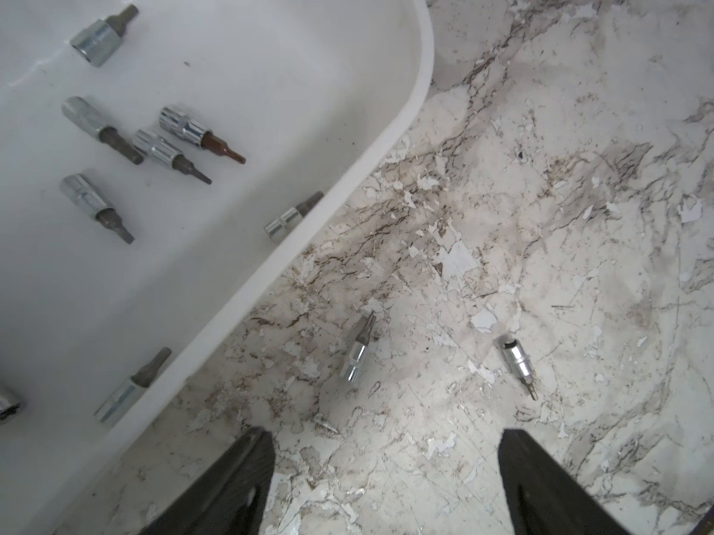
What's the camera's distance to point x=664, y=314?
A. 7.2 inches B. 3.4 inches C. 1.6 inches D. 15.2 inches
A.
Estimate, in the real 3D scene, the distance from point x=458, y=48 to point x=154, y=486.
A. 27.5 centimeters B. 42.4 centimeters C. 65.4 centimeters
A.
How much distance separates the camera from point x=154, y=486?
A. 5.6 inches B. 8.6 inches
A.
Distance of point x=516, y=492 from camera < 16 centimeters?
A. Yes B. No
A.
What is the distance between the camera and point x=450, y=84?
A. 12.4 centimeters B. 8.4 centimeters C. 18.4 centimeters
C.
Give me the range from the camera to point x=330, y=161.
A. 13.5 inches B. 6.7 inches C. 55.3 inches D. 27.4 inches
B.
